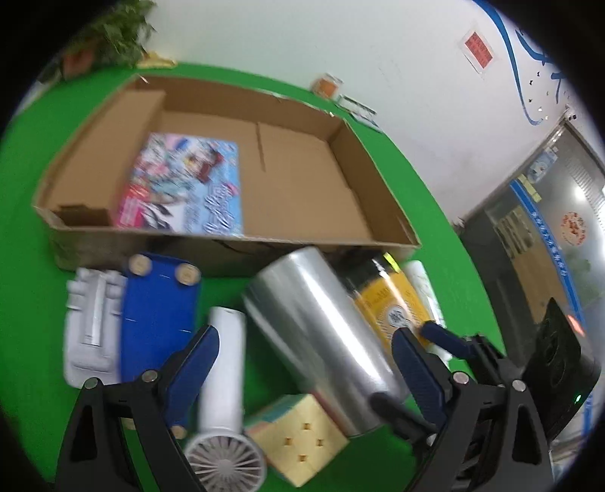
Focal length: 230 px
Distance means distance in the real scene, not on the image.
Report the point-to-point distance between pixel [476, 243] and pixel [170, 310]. Use a full sentence. The vector from pixel [476, 243] to pixel [170, 310] has a length of 106.6 in.
For this image, determine the depth of pixel [476, 243]. Use a full sentence. From the lens, pixel [476, 243] is about 78.5 in away.
How far does the camera sit from pixel [422, 258]? Use a full sentence. Relative to the camera, pixel [422, 258] sits at a depth of 15.8 in.
Based on this photo, what's the distance between pixel [422, 258] and pixel [128, 147]? Use a full sentence. A straight line from pixel [422, 258] to pixel [128, 147] would be 18.9 in long.
